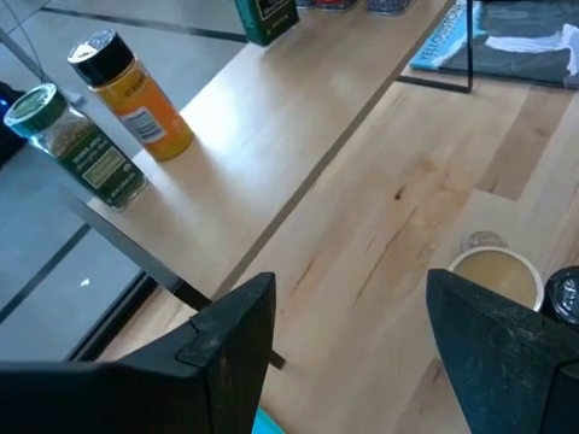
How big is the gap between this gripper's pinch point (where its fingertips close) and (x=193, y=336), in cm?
5.2

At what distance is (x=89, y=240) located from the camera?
1.900 meters

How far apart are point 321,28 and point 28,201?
2432 millimetres

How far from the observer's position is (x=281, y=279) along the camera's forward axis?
1.433ft

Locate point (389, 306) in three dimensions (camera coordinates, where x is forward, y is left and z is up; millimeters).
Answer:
(374, -97, -87)

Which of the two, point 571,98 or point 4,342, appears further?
point 4,342

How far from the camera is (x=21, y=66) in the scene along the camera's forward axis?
10.081ft

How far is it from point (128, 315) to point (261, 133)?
11.25 inches

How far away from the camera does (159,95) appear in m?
0.354

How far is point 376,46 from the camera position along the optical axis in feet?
1.204

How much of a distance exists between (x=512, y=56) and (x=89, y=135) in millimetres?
500

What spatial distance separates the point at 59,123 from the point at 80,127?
0.014m

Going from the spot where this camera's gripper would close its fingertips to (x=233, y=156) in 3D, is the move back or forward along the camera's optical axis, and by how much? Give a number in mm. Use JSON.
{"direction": "forward", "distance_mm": 241}

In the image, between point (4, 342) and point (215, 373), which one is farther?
point (4, 342)

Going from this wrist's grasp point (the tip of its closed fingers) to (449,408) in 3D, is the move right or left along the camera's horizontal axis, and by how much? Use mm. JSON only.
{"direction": "right", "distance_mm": 114}

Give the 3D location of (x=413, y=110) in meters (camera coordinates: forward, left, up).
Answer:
(0.509, -0.164, 0.141)

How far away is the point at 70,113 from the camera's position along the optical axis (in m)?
0.309

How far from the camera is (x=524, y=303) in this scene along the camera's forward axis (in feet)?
0.755

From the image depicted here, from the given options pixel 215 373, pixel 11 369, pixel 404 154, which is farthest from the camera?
pixel 404 154

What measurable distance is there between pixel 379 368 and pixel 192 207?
217 millimetres

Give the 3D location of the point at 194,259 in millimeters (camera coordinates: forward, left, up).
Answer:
(296, 70, -32)

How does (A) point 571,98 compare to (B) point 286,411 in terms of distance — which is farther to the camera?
(A) point 571,98

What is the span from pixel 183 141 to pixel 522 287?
1.001 ft

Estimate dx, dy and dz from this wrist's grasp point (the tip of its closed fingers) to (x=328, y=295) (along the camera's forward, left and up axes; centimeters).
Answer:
(29.5, -2.5, -6.2)

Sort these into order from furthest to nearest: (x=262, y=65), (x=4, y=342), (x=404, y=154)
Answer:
(x=4, y=342) → (x=404, y=154) → (x=262, y=65)

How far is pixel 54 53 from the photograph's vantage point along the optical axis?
3.396 meters

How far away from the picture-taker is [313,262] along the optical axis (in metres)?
0.434
